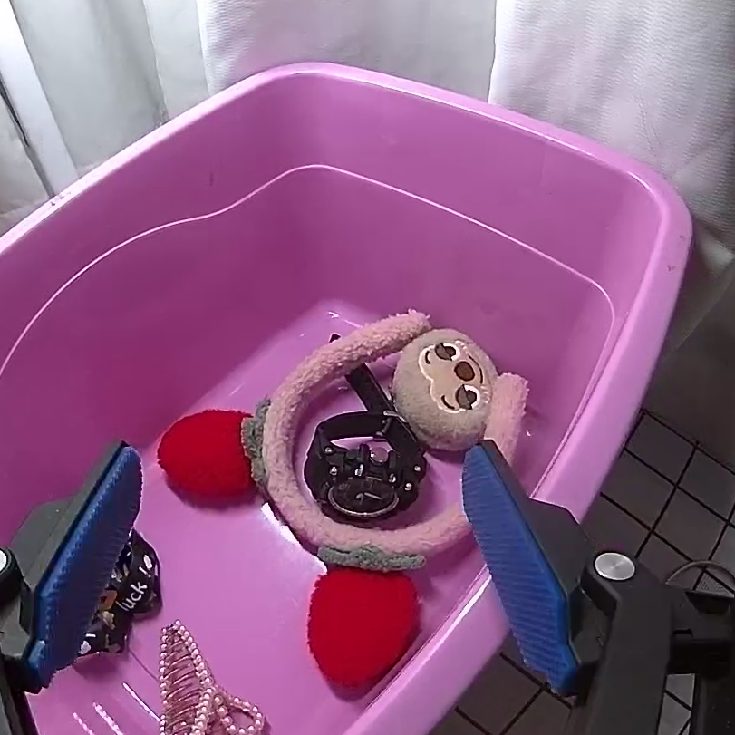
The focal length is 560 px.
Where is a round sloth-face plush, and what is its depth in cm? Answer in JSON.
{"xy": [442, 388], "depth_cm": 32.7}
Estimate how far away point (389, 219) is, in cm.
33.7
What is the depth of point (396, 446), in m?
0.321
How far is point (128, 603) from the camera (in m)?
0.287
